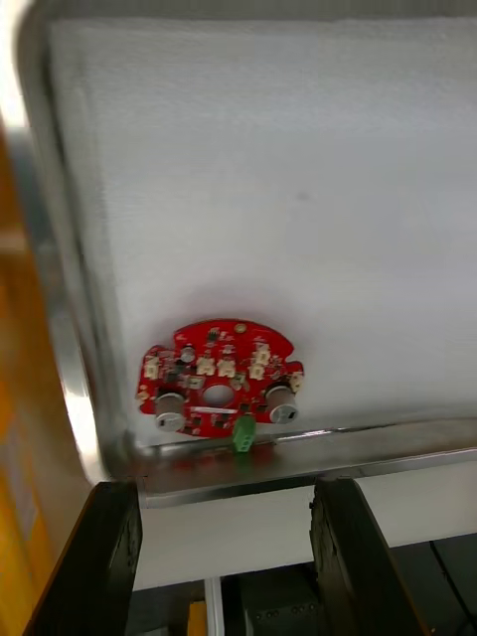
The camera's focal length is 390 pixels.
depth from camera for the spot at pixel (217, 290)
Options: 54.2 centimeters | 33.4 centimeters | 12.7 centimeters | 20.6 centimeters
20.6 centimeters
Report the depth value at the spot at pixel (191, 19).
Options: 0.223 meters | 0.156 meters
0.156 meters
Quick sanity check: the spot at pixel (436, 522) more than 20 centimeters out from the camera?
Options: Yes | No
Yes
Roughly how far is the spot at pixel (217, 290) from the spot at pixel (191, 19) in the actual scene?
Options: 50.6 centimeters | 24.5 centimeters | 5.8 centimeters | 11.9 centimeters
11.9 centimeters
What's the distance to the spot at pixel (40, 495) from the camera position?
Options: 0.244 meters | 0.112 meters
0.244 meters
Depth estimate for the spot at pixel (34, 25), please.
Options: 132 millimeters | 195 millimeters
132 millimeters
